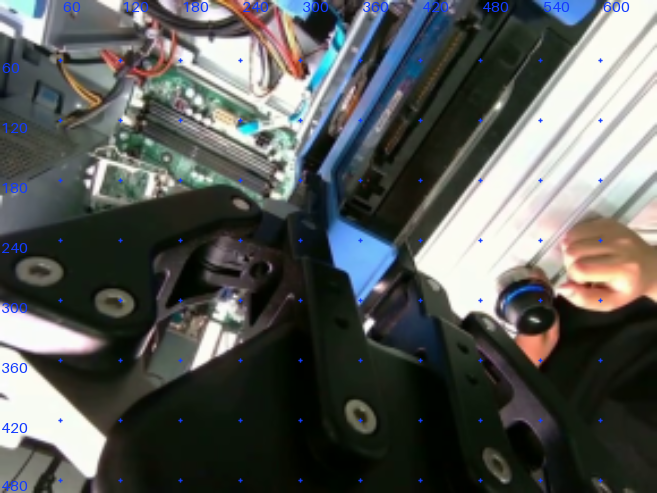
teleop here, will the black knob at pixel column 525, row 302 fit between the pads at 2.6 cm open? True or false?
false
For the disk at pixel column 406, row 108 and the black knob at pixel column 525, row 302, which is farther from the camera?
the black knob
